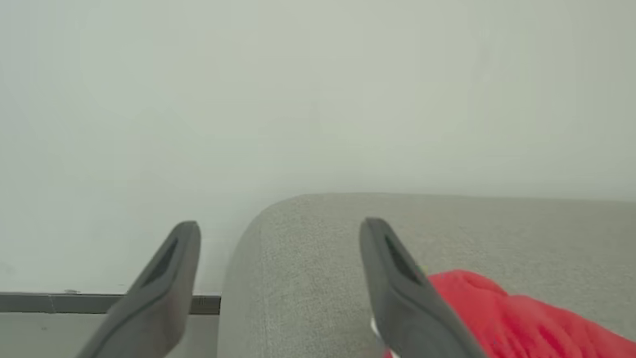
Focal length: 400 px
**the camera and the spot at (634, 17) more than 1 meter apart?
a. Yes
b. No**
b

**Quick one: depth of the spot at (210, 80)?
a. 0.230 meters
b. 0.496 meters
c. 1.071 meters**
b

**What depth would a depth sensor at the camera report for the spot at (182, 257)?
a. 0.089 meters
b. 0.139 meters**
a

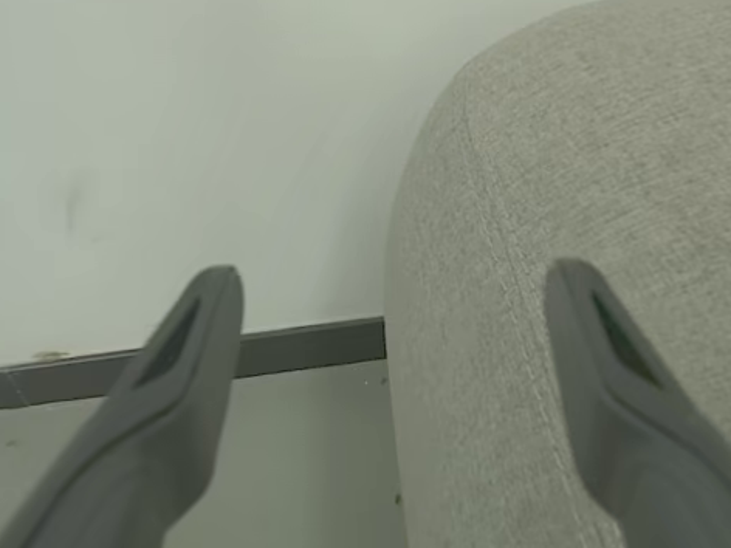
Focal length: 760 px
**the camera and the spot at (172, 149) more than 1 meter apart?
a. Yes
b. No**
b

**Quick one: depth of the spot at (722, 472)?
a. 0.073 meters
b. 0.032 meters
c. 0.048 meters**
a

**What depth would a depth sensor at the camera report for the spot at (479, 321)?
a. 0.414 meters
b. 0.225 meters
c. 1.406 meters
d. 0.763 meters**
b

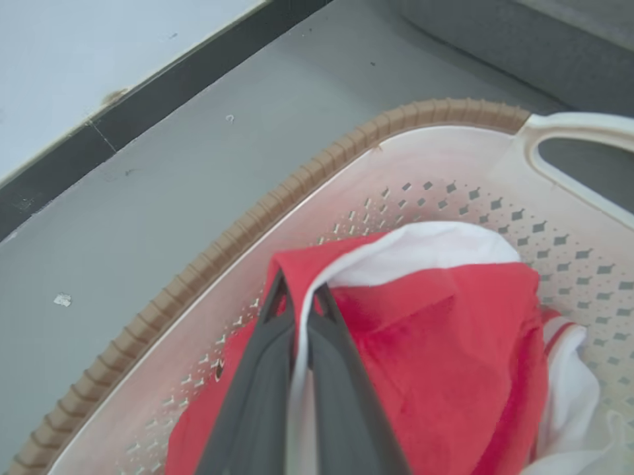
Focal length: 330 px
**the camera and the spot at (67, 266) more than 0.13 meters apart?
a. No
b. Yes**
b

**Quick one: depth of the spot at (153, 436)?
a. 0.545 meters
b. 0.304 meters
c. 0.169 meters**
c

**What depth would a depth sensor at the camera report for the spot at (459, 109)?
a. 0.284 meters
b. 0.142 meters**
b

